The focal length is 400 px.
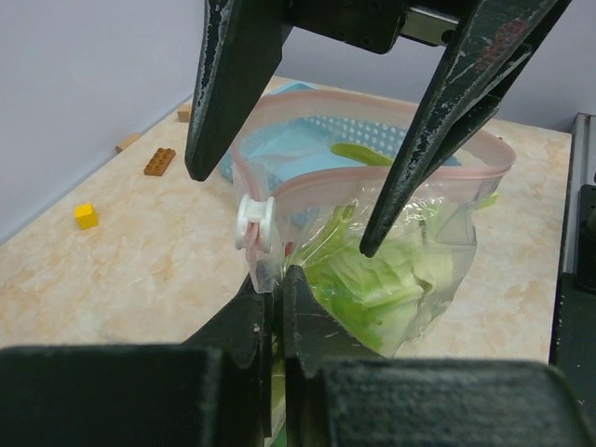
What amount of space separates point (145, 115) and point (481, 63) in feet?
2.61

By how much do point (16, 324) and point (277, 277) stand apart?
1.635 feet

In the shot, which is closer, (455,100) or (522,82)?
(455,100)

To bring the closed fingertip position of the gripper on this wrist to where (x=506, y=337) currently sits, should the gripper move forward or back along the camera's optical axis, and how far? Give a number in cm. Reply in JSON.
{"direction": "forward", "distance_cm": 30.1}

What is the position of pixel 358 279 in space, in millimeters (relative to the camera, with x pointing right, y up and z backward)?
(26, -25, -177)

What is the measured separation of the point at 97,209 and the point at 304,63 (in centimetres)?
55.8

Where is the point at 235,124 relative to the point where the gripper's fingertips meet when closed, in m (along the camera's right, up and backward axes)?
(-0.014, 0.053, 0.014)

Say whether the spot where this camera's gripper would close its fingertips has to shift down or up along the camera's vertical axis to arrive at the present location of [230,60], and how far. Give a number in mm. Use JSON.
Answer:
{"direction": "up", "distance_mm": 66}

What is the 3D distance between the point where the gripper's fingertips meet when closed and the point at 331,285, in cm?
3.2

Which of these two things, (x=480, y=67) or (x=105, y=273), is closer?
(x=480, y=67)

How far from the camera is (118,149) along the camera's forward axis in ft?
2.41

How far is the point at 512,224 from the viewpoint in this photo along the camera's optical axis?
22.28 inches

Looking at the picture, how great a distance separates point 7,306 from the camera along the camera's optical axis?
49.3 cm

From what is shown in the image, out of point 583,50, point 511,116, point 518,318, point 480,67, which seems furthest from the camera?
point 511,116

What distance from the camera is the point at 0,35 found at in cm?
51.4

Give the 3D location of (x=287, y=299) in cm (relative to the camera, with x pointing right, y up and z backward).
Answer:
(-0.3, -2.1, -10.9)

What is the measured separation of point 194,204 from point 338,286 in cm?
48.2

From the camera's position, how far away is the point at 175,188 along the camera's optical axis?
2.118ft

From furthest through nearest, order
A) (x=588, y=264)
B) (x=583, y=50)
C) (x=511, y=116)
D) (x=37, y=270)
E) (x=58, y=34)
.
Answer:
(x=511, y=116), (x=583, y=50), (x=58, y=34), (x=37, y=270), (x=588, y=264)

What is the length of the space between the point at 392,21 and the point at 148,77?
2.414 feet

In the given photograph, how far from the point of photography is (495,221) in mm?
571

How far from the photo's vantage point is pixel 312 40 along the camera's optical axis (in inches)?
34.30

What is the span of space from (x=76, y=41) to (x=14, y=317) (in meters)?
0.43

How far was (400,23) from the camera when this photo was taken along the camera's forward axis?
0.14 m

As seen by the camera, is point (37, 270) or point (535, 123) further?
point (535, 123)

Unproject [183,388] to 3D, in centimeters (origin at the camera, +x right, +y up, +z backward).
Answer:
(-0.9, -1.3, -3.1)

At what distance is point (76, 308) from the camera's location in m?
0.49
